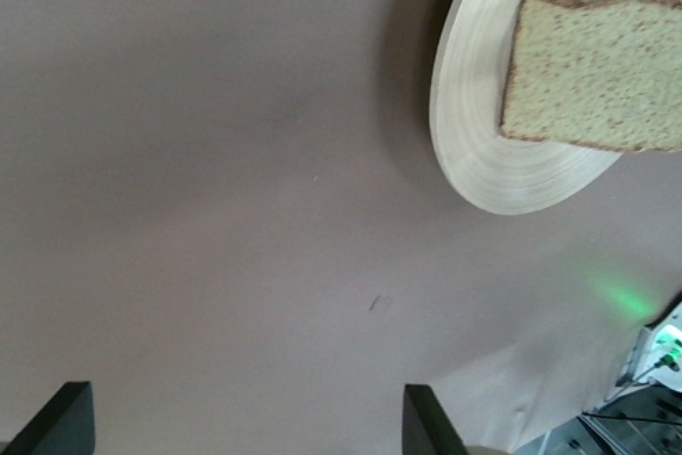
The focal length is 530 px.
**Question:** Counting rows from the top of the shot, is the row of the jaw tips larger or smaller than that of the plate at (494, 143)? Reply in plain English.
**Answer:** The row number is larger for the jaw tips.

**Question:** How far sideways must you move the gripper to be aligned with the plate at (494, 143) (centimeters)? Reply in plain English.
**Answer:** Lining my fingers up with the plate at (494, 143) takes a sideways move of 19 centimeters to the right.

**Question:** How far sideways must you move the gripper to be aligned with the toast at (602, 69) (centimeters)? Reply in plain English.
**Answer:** Lining my fingers up with the toast at (602, 69) takes a sideways move of 27 centimeters to the right.

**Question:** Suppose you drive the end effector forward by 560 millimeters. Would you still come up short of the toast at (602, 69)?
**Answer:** no

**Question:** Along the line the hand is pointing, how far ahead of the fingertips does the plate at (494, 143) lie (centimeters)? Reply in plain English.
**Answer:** In the pointing direction, the distance still to close between the jaws and the plate at (494, 143) is 30 centimeters.

